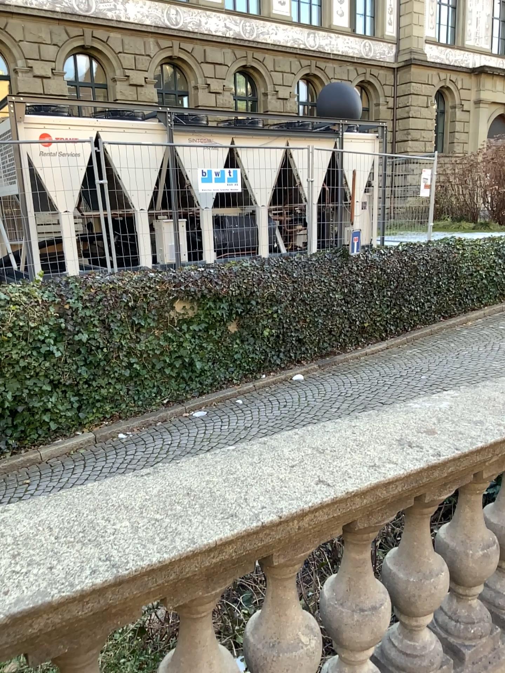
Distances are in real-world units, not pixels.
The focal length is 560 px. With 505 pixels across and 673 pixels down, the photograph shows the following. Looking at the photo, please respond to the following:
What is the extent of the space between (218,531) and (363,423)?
65 centimetres

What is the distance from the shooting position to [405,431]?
1.48 meters

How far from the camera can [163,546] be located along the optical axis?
958 mm

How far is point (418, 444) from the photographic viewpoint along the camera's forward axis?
4.61ft

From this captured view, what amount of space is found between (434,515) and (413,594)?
0.26m

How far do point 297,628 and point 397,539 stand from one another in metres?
0.42

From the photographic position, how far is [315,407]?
1729mm

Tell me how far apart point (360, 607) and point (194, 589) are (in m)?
0.60

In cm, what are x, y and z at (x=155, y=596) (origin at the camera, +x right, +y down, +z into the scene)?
(-19, 52, 109)

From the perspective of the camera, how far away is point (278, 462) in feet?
4.16

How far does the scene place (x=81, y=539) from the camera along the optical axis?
96 centimetres

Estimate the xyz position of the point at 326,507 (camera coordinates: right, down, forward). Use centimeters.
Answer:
(16, 37, 117)

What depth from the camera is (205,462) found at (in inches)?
49.5

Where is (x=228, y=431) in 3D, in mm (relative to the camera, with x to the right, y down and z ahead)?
(-61, 277, 1510)

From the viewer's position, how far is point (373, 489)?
1.24m

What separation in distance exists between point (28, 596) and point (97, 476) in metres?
0.37

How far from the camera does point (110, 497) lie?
3.58ft
